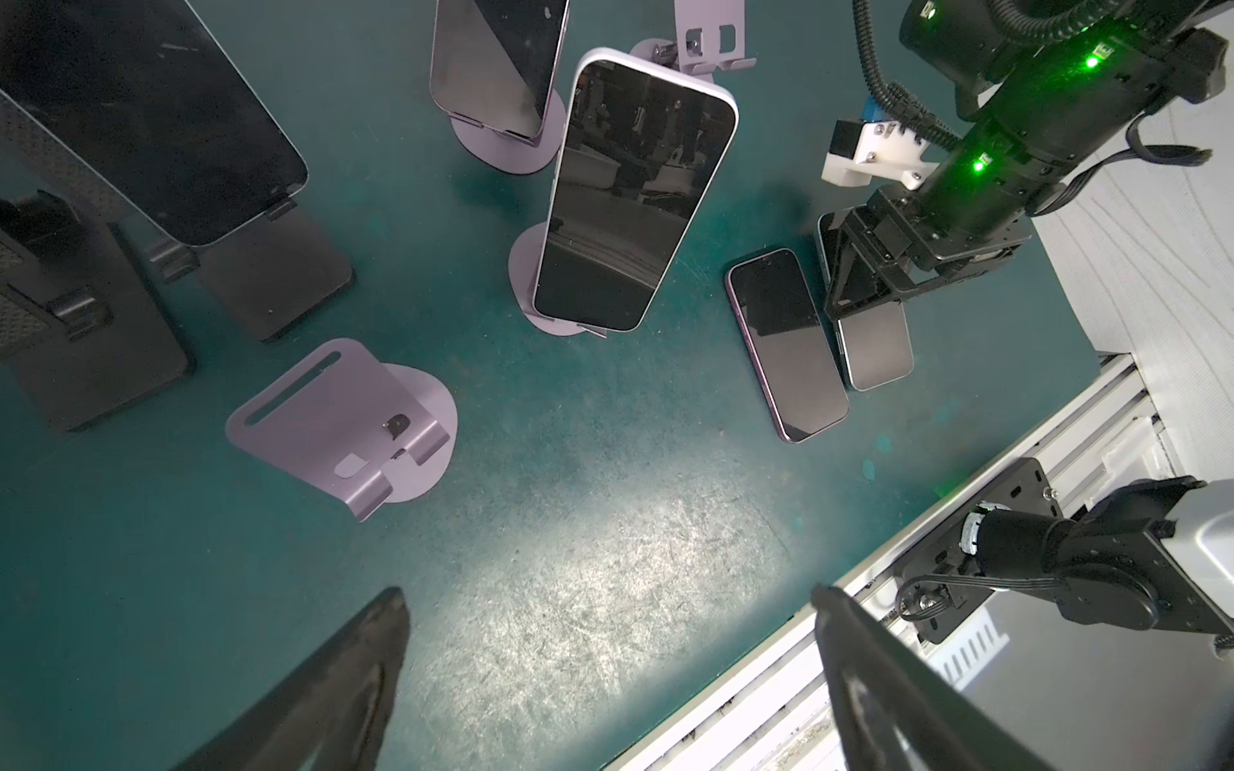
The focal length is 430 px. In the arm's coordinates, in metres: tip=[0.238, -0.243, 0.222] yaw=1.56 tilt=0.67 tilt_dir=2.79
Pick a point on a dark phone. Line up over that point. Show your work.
Dark phone: pixel (497, 60)
Spot straight below the gripper: (525, 500)
Gap right in the picture ≈ -0.029 m
Gap up in the picture ≈ 0.249 m
Picture right, in the arm's axes = (cos(yaw), sin(yaw)) = (cos(1.56), sin(1.56)) = (0.011, 1.000)
Picture up, in the arm's axes = (-sin(yaw), cos(yaw)) = (-1.000, 0.011)
Move = gap right × picture right + gap up × picture up = -0.029 × (0.011, 1.000) + 0.249 × (-1.000, 0.011) = (-0.249, -0.026) m
Target = tip + move = (0.238, -0.243) + (-0.249, -0.026) = (-0.011, -0.269) m
Distance to move = √((-0.249)² + (-0.026)²) = 0.250 m
Lined up before moving (within 0.02 m)? 0.250 ≥ 0.02, so no
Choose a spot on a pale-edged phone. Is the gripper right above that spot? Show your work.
Pale-edged phone: pixel (635, 193)
Spot straight below the gripper: (525, 500)
Gap right in the picture ≈ 0.038 m
Gap up in the picture ≈ 0.147 m
Picture right, in the arm's axes = (cos(yaw), sin(yaw)) = (cos(1.56), sin(1.56)) = (0.011, 1.000)
Picture up, in the arm's axes = (-sin(yaw), cos(yaw)) = (-1.000, 0.011)
Move = gap right × picture right + gap up × picture up = 0.038 × (0.011, 1.000) + 0.147 × (-1.000, 0.011) = (-0.147, 0.040) m
Target = tip + move = (0.238, -0.243) + (-0.147, 0.040) = (0.091, -0.203) m
Distance to move = √((-0.147)² + 0.040²) = 0.152 m
Lined up (within 0.02 m)? 0.152 ≥ 0.02, so no
